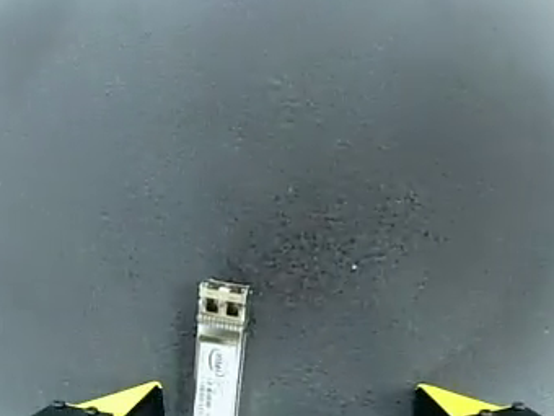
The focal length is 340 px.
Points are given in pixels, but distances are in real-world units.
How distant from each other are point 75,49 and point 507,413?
19.1 cm

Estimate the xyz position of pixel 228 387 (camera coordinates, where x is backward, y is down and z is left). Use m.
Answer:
(-0.088, 0.051, 0.014)

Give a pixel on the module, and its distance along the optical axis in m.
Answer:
(217, 387), 0.089 m

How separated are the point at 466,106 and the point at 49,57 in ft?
0.529

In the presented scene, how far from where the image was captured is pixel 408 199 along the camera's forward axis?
95 millimetres

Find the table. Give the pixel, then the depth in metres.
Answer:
(287, 59), 0.103 metres

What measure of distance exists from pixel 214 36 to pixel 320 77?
39mm

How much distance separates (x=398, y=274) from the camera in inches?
3.63

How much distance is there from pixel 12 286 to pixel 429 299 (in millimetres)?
150

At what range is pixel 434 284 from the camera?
9.1cm

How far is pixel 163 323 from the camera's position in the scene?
9.6 centimetres

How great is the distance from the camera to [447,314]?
0.294 feet

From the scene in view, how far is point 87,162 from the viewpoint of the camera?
10.5 centimetres

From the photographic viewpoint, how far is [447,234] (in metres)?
0.093

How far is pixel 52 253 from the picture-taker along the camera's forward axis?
103 millimetres

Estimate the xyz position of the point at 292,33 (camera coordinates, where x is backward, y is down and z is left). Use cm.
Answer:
(-10.4, -5.9, -0.5)
